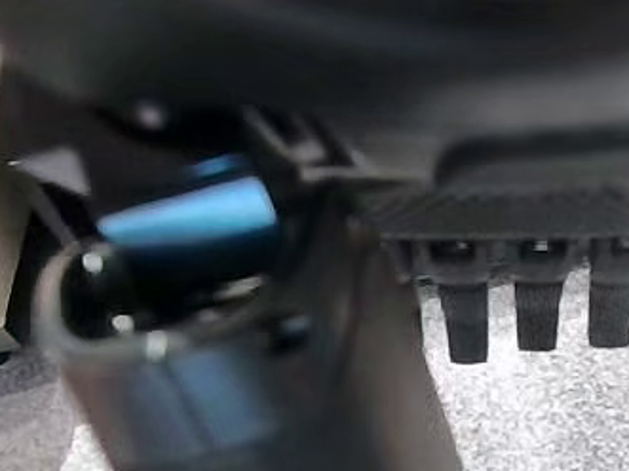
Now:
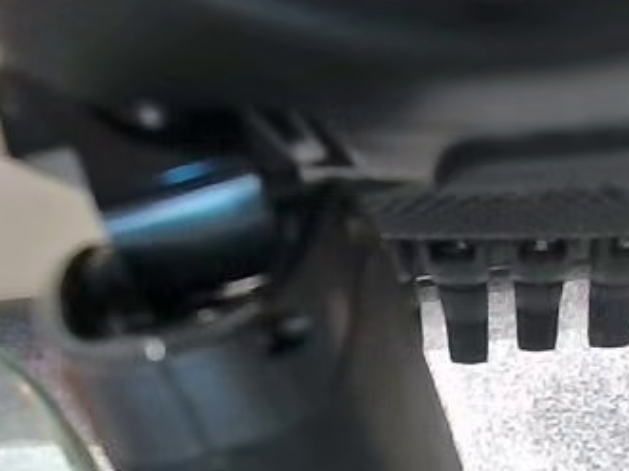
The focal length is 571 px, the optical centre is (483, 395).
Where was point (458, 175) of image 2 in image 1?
on the gripper
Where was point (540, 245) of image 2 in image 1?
on the gripper
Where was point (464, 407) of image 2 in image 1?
hidden
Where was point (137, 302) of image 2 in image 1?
on the gripper
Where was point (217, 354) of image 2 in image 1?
on the gripper
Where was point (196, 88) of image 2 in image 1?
on the gripper
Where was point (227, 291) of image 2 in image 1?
on the gripper
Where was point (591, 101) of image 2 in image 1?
on the gripper
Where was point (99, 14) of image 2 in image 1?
on the gripper
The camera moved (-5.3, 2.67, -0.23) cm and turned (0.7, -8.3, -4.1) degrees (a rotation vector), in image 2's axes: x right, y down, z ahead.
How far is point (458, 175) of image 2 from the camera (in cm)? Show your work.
In image 1: it moves with the camera, so can't triangulate
Estimated depth ≈ 6.1 cm
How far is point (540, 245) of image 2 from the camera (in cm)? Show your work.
In image 1: it moves with the camera, so can't triangulate
Estimated depth ≈ 11.7 cm
